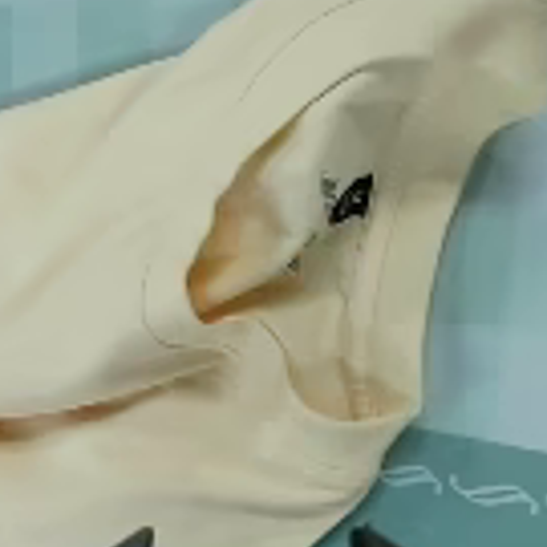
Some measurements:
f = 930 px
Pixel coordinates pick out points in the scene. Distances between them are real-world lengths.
**what is distance between pixel (119,532) and pixel (463,407)
Round it.**
Roughly 16 centimeters in a straight line.

**what is distance between pixel (111,261) and pixel (500,50)
Round it.**
Roughly 15 centimeters in a straight line.

**what is distance between pixel (318,139) and pixel (326,524)
Round it.**
Roughly 15 centimeters in a straight line.

**Order pixel (463,407) and pixel (119,532) by distance to the camera: which is closest?**
Pixel (463,407), by the look of it.

